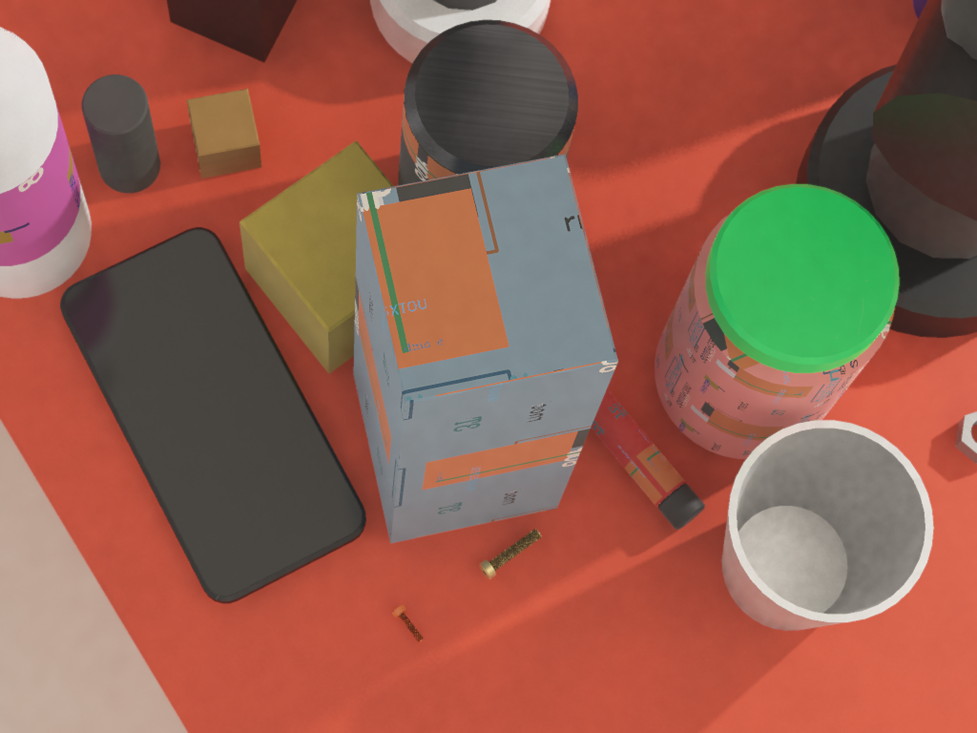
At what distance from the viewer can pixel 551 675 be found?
0.877 metres

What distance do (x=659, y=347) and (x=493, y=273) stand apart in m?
0.209

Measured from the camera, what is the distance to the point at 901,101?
0.769 meters

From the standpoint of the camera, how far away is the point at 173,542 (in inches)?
34.75

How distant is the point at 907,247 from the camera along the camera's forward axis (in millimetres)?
903

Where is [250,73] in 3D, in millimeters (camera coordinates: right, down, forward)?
(-103, -127, 945)

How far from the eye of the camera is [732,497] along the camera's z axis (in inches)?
32.14

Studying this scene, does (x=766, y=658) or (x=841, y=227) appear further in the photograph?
(x=766, y=658)

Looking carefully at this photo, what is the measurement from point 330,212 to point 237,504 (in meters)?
0.124

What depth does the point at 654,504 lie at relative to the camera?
893 mm

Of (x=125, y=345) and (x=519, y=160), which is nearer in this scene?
(x=519, y=160)

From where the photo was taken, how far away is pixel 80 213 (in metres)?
0.885

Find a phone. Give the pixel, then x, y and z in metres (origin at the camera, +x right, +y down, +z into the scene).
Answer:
(213, 414), at (-0.113, 0.020, 0.891)

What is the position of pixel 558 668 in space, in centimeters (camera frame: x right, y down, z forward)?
(2.8, 12.2, 87.8)

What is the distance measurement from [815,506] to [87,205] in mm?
331

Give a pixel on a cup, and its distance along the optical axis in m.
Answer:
[824, 527], 0.898 m

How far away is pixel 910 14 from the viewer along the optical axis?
974 mm

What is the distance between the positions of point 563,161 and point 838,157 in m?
0.232
